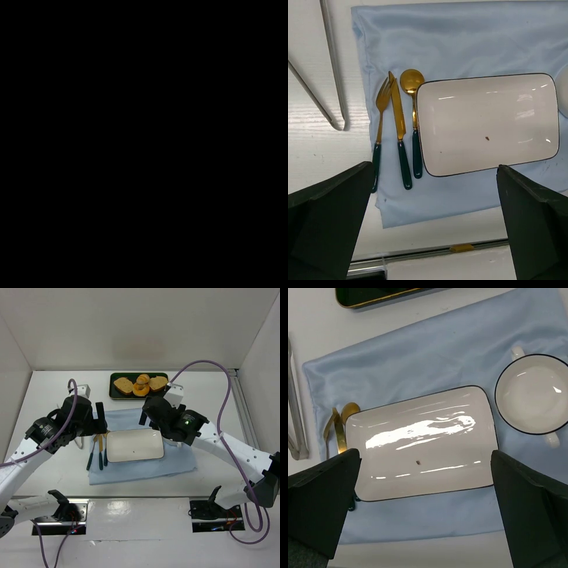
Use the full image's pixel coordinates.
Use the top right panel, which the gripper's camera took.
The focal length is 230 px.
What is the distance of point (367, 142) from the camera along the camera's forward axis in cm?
38.1

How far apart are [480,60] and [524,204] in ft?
1.14

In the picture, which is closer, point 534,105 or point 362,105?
point 362,105

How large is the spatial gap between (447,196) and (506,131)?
157mm

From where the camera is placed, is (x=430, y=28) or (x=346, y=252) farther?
(x=430, y=28)

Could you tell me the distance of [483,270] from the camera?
415 mm

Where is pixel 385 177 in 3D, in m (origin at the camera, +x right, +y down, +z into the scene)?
(-0.069, 0.062, 0.383)

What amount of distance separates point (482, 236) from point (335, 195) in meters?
0.38

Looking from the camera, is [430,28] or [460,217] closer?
[430,28]

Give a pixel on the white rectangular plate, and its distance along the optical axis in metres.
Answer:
(487,125), 0.397 metres

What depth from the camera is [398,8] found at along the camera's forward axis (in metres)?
0.37

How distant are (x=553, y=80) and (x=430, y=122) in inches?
9.09

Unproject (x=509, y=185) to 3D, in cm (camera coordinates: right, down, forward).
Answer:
(4.3, 2.4, 11.7)

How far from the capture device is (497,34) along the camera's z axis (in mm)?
397

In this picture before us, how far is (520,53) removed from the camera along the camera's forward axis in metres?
0.40

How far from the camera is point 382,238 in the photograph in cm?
39.1

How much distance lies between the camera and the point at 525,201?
9.3 cm

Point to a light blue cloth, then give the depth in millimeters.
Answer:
(478, 41), 393 millimeters

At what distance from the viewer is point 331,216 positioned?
3.90 inches
